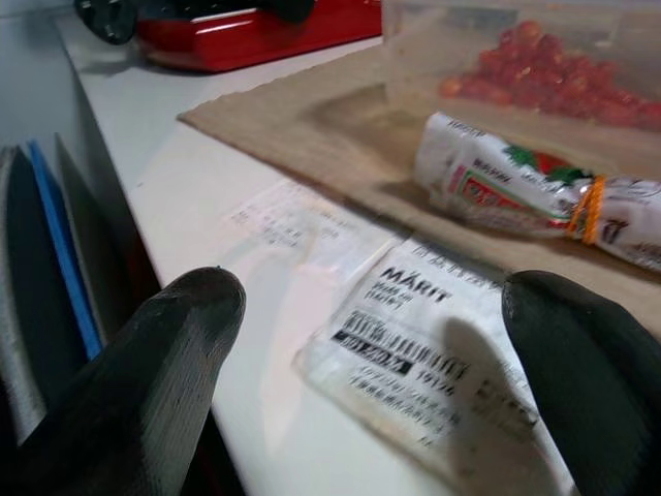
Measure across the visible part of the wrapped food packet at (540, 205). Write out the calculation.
Real span ≈ 2.8 cm
Opposite edges: (531, 235), (556, 157)
Apparent span = √((556 - 531)² + (235 - 157)²) = 82 px
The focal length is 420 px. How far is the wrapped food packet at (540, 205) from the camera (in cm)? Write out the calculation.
Distance = focal length · real span / apparent span = 420 · 2.8 / 82 = 14.3 cm
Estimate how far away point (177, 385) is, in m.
0.066
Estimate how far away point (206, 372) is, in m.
0.081
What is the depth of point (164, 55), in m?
0.376
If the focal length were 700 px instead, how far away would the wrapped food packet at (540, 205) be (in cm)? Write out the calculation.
Distance = focal length · real span / apparent span = 700 · 2.8 / 82 = 23.9 cm
